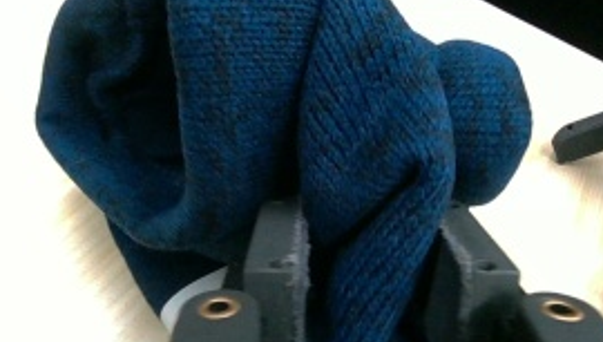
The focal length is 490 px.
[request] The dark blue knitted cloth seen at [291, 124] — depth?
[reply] 95 millimetres
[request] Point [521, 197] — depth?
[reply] 253 millimetres
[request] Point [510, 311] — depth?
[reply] 74 millimetres
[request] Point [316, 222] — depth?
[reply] 92 millimetres
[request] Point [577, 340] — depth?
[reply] 62 millimetres
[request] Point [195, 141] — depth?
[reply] 93 millimetres
